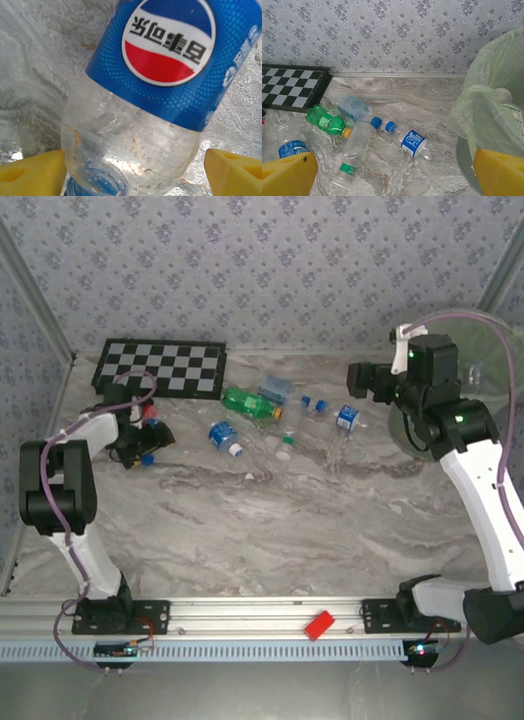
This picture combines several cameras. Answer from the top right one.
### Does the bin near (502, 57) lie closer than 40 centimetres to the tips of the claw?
yes

